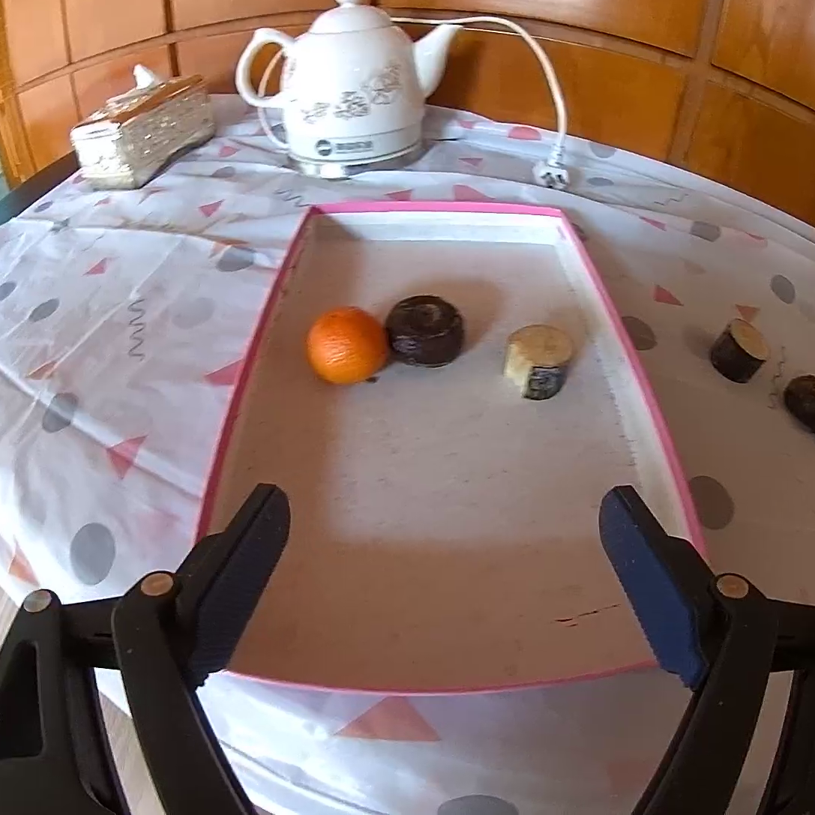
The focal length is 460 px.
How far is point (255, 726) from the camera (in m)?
0.121
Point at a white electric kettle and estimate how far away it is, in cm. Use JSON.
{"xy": [357, 85], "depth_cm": 35.8}
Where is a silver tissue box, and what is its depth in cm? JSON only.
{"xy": [124, 142], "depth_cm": 38.4}
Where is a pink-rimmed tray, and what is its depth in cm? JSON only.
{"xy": [444, 559], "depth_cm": 17.0}
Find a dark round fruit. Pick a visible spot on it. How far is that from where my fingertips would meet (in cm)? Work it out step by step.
Where the fingertips would meet: at (442, 482), depth ≈ 13.1 cm
Dark round fruit: at (423, 329), depth ≈ 22.9 cm
Forward = object depth - fingertip depth = 22.9 - 13.1 = 9.8 cm
Right of the fingertips ≈ -0.9 cm
Down from the fingertips ≈ -5.1 cm
Distance = √(forward² + right² + down²) = √(9.8² + (-0.9)² + (-5.1)²) = 11.1 cm
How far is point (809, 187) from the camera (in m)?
0.392
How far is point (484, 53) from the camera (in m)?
0.439
